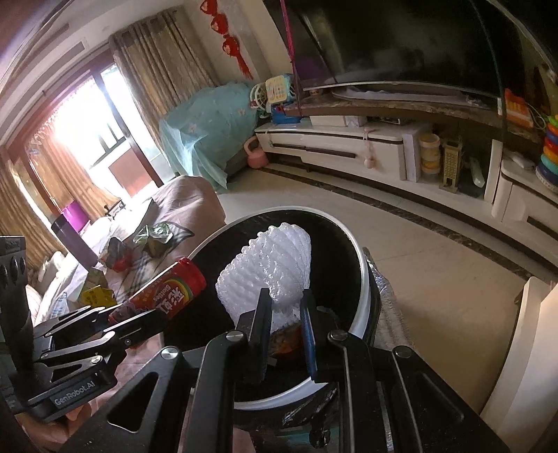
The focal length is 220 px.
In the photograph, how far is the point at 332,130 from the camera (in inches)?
37.20

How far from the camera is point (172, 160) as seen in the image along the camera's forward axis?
1924mm

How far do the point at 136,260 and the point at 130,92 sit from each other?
7.752ft

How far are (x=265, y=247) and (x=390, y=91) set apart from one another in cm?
97.7

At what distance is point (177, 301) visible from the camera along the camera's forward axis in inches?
6.12

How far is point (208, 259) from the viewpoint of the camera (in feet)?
0.809

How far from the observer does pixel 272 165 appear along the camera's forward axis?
5.366 feet

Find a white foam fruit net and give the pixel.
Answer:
(270,272)

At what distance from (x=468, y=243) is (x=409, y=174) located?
1.250ft

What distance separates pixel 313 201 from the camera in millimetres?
1126

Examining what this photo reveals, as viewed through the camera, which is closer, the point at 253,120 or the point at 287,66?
the point at 287,66

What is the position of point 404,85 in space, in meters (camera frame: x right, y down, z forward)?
(0.522, -0.665, 0.639)

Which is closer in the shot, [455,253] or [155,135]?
[455,253]

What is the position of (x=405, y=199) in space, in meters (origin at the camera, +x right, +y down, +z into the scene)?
(0.567, -0.186, 0.871)

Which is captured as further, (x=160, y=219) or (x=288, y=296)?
(x=160, y=219)

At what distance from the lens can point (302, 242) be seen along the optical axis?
0.140m

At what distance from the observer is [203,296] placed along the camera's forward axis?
23.6 centimetres

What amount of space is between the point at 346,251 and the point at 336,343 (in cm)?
11.2
